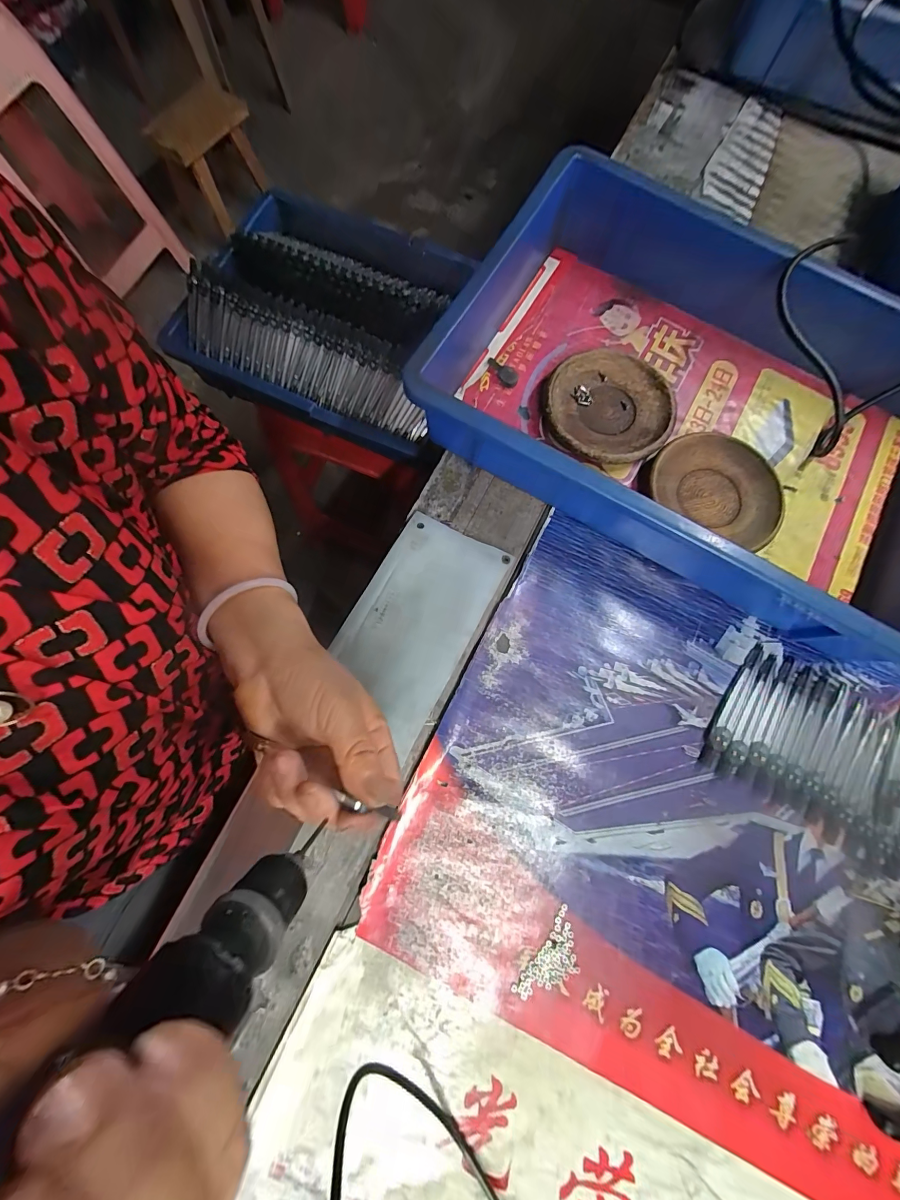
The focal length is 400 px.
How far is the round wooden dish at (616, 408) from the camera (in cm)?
36.7
